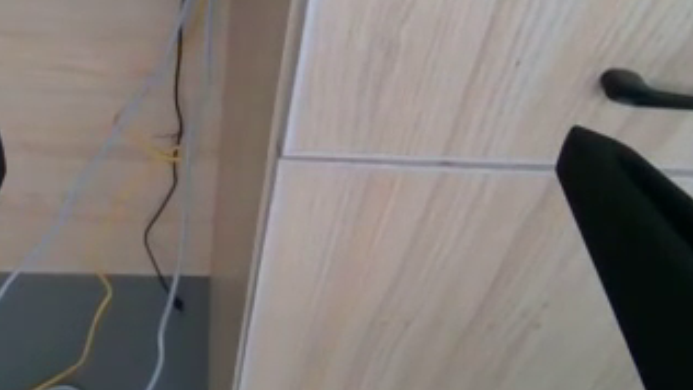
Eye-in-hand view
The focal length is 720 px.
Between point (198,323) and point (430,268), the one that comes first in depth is point (430,268).
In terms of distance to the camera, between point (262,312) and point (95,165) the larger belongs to point (95,165).
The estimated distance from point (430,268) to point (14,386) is 87.9 cm.
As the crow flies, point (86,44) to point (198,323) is 53.5 cm.
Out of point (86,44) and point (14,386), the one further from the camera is point (14,386).
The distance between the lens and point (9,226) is 117.5 cm.
